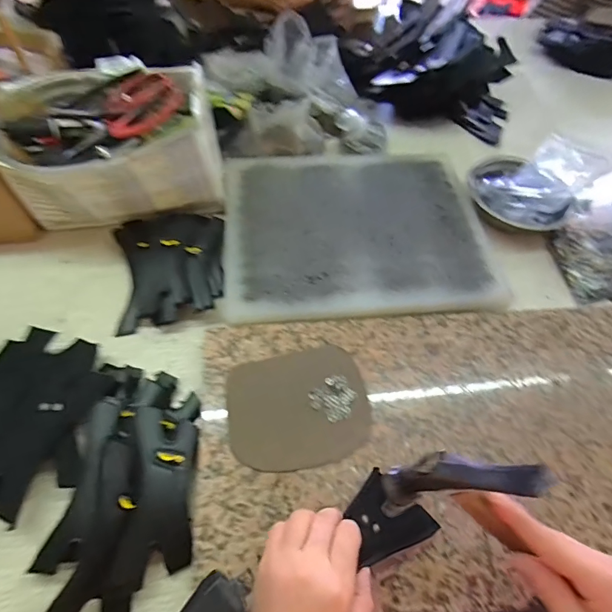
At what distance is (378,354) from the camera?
18.28 inches

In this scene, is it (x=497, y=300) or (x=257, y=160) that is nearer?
(x=497, y=300)

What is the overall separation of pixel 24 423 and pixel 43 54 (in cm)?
52.3

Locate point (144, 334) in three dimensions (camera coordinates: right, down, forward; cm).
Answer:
(-20.4, 3.6, 49.7)

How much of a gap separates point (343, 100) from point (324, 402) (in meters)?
0.567

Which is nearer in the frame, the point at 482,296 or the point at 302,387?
the point at 302,387

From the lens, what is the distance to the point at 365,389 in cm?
43.7

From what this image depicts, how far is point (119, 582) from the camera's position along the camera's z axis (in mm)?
346

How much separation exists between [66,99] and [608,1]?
1.373 m

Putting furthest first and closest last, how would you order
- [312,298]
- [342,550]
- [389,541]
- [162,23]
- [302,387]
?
[162,23] > [312,298] > [302,387] > [389,541] > [342,550]

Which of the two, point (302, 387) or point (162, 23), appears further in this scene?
point (162, 23)

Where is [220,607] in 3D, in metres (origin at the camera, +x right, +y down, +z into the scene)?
(-0.056, 0.196, 0.257)

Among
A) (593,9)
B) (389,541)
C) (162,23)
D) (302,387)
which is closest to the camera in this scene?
(389,541)

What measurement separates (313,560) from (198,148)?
46.8 cm

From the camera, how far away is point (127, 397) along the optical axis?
1.436 ft

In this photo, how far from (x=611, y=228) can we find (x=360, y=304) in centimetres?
37.5

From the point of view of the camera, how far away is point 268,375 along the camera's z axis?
448 mm

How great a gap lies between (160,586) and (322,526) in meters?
0.176

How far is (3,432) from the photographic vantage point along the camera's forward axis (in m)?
0.395

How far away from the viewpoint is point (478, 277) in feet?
1.756

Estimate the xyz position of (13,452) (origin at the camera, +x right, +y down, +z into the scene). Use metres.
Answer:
(-0.287, 0.143, 0.388)

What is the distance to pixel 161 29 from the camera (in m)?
0.822

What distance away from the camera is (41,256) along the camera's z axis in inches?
22.06
